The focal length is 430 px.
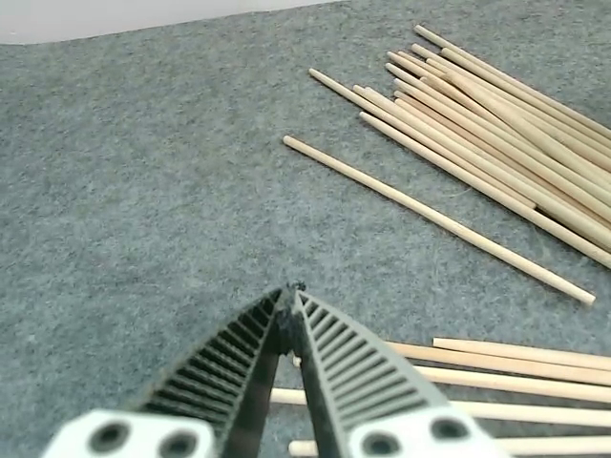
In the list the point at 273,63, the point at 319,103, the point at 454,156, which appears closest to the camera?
the point at 454,156

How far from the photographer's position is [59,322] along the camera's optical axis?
0.764 ft

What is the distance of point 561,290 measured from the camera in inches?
7.71

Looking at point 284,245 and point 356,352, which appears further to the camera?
point 284,245

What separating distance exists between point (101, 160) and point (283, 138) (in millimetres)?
135

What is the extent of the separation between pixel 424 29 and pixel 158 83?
0.223 meters

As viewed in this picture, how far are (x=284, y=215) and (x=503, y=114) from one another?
0.149m

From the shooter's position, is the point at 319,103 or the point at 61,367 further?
the point at 319,103

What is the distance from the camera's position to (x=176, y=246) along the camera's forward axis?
252 mm

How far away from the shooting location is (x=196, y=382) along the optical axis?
3.54 inches

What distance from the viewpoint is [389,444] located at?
7.2 centimetres

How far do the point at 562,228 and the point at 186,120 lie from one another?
0.258 metres

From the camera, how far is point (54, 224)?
281mm

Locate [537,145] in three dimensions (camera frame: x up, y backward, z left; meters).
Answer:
(0.048, -0.248, -0.133)

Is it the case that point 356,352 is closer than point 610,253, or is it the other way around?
point 356,352

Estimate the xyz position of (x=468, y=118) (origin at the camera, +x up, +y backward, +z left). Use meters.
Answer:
(0.068, -0.268, -0.101)

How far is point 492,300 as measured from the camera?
7.87 inches

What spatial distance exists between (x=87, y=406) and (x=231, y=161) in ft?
0.538

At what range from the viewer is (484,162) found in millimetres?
243

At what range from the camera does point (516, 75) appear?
29.8 cm

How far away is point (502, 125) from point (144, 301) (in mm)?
232

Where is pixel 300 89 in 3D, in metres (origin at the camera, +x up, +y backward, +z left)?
(0.106, -0.328, 0.004)

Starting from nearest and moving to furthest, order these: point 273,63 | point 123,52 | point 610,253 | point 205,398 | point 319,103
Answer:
point 205,398 → point 610,253 → point 319,103 → point 273,63 → point 123,52
